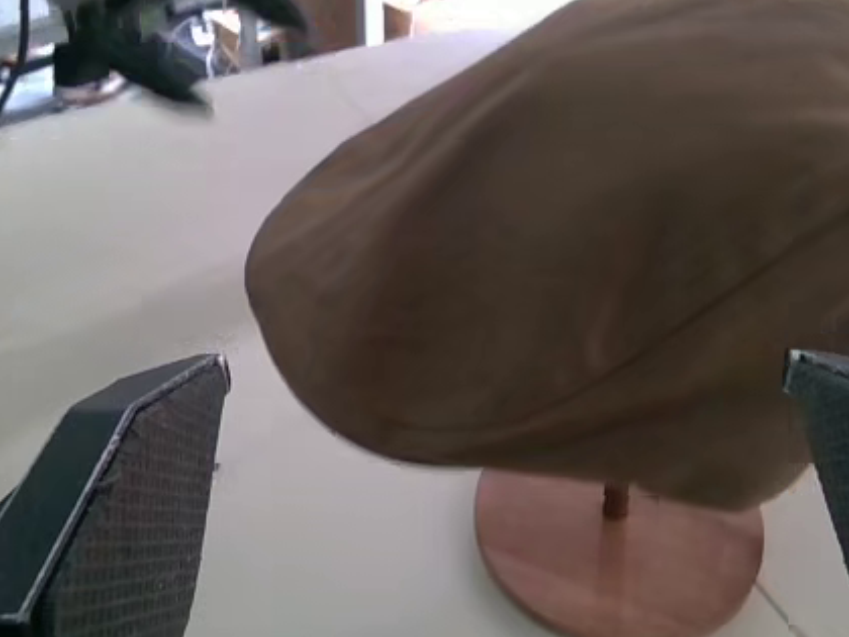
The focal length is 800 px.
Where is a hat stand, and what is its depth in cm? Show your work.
Location: (623, 567)
Endpoints: (479, 547), (751, 586)
Size in pixels = √((751 - 479)² + (586 - 547)²) = 275 px
Actual size ≈ 12.1 cm
Depth = focal length × actual size / size in pixels = 800 × 12.1 / 275 = 35.2 cm
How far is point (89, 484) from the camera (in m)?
0.07
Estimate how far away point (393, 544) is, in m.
0.39
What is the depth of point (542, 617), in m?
0.35
